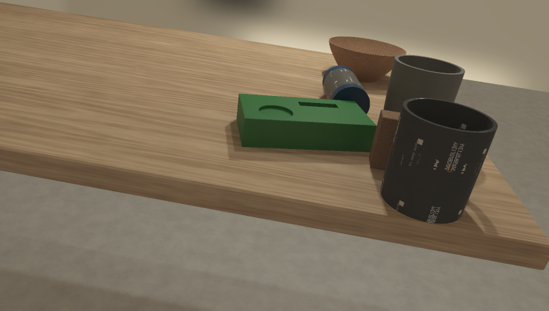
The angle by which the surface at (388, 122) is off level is 90°.
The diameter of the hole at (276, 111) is 4.3 cm.
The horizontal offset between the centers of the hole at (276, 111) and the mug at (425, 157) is 19.3 cm.
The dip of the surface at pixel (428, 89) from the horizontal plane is 89°.
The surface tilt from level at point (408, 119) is 90°.
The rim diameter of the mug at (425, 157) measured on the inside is 7.9 cm.
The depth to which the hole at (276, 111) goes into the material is 0.4 cm.
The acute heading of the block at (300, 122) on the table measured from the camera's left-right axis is 9°.
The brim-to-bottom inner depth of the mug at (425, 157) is 9.5 cm.
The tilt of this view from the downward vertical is 63°.
